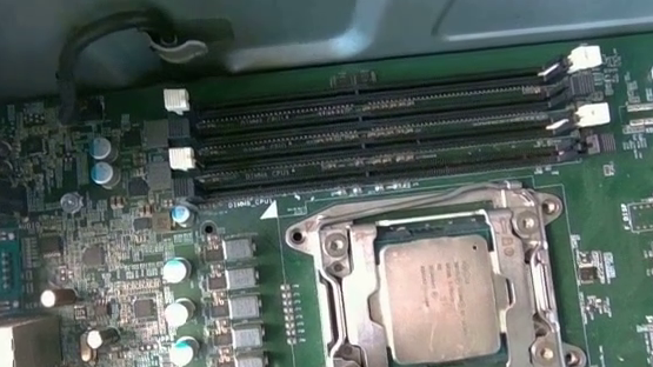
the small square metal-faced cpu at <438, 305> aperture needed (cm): 4
